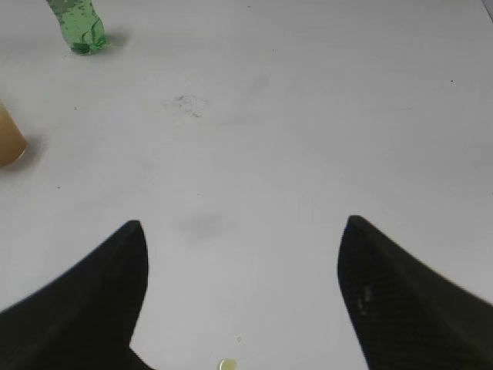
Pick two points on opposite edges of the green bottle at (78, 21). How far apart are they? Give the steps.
Actual size ≈ 5.3 cm
Endpoints: (61, 29), (96, 14)
Apparent size = sqrt((96 - 61)^2 + (29 - 14)^2) = 38 px
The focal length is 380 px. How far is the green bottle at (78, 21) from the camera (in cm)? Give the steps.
Distance from the camera = focal length * actual size / apparent size = 380 * 5.3 / 38 = 53.0 cm
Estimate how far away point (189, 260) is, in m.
0.353
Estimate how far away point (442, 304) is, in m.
0.074
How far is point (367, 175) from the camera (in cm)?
40.0
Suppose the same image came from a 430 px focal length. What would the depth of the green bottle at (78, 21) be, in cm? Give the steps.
Distance from the camera = focal length * actual size / apparent size = 430 * 5.3 / 38 = 60.0 cm
